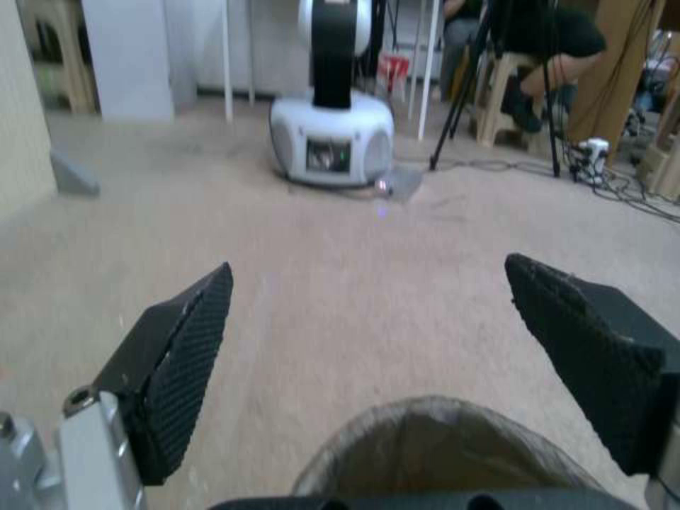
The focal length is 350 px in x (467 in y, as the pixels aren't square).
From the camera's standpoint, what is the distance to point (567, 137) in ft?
6.08

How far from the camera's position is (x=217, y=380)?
555mm
